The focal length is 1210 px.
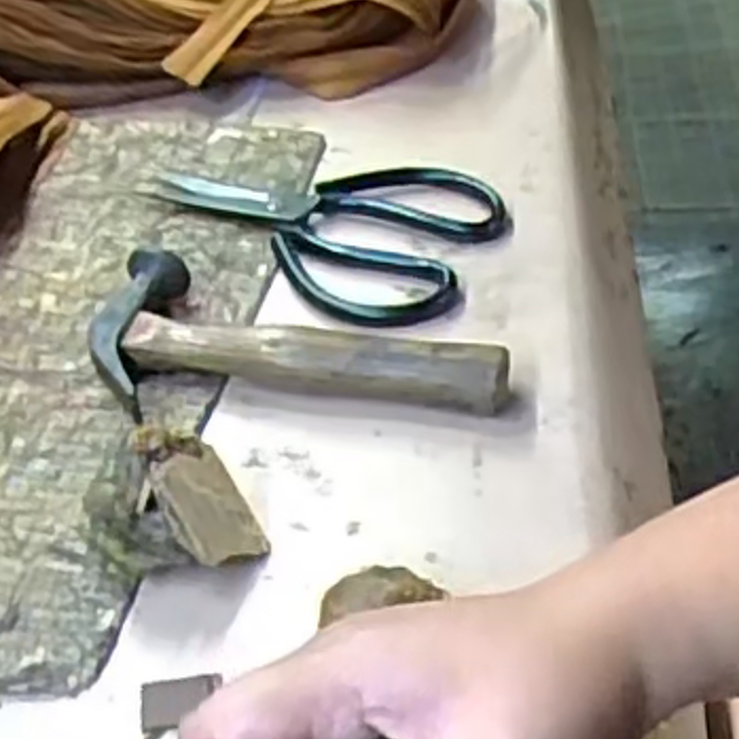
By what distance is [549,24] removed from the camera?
814 mm

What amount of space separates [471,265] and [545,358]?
0.253 ft

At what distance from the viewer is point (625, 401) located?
0.57 meters

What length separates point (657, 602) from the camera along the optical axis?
0.32m

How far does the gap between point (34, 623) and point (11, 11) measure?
1.425ft

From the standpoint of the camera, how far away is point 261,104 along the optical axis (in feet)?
2.47

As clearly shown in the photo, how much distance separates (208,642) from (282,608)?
0.03 meters

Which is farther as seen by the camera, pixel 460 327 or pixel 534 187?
pixel 534 187

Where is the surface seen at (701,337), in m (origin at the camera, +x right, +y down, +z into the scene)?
(0.459, -0.044, 1.674)

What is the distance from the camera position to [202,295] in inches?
24.35

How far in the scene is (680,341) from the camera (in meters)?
1.69

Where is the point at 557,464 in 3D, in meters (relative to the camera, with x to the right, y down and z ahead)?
(0.080, 0.040, 0.519)

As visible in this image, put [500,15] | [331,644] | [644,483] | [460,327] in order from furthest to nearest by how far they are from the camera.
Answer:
[500,15]
[460,327]
[644,483]
[331,644]

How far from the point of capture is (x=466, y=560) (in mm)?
490

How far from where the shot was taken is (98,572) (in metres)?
0.49

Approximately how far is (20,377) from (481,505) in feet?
0.78

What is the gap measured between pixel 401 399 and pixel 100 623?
163 millimetres

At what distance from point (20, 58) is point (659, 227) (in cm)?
135.2

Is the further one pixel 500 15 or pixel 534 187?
pixel 500 15

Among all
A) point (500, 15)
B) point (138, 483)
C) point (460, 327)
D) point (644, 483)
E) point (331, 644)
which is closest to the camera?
point (331, 644)

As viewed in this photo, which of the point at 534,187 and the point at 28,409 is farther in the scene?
the point at 534,187

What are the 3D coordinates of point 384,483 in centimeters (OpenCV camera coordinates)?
(0.6, 4.9, 52.4)

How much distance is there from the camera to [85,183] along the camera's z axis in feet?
2.33
